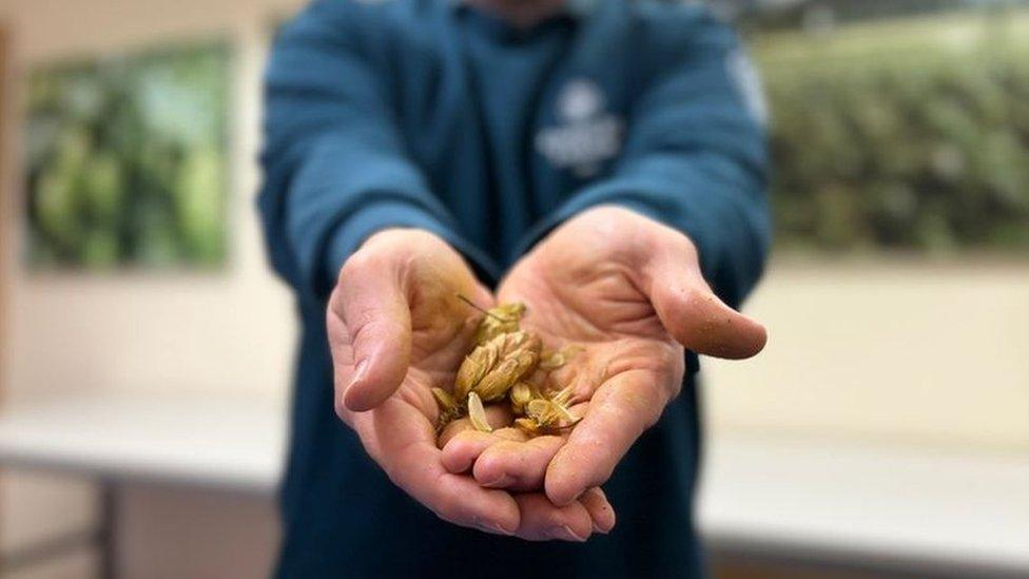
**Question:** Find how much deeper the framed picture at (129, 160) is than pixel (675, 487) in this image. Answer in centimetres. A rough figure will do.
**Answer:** 195 centimeters.

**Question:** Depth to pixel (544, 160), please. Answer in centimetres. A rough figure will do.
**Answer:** 111 centimeters.

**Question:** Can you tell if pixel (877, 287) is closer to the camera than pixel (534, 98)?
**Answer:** Nope.

